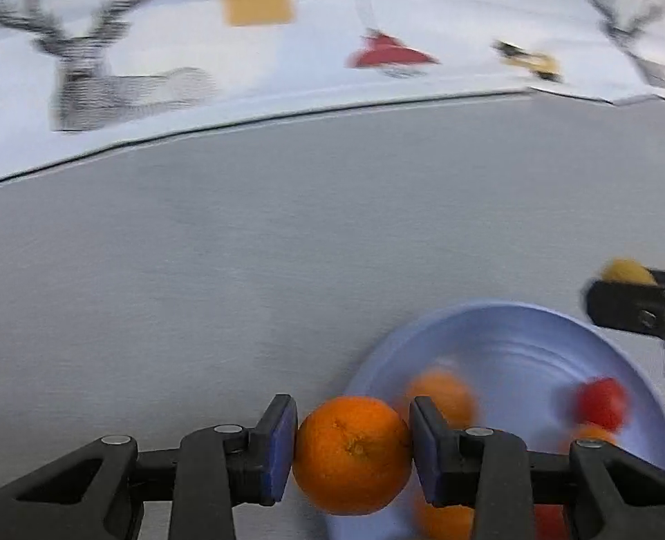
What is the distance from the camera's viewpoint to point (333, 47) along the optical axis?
41.0cm

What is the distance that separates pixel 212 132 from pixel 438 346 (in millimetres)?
206

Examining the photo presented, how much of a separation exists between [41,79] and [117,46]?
0.225ft

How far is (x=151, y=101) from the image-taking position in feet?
1.136

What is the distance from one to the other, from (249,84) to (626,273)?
11.68 inches

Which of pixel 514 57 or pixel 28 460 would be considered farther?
pixel 514 57

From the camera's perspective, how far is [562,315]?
264 mm

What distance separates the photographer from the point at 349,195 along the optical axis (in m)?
0.323

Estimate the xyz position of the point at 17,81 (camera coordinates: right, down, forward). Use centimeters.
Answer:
(-25.2, -15.1, 33.5)

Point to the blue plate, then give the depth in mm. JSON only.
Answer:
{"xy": [516, 333], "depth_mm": 267}

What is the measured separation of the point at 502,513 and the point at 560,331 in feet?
0.724

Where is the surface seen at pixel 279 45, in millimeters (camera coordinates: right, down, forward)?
(-45, -187, 400)

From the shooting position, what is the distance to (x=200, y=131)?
0.335 meters

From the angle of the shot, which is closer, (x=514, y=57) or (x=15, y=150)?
(x=15, y=150)

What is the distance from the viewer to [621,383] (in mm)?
256

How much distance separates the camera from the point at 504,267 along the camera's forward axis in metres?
0.311

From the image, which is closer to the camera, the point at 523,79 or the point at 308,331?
the point at 308,331

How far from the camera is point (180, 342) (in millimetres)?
254
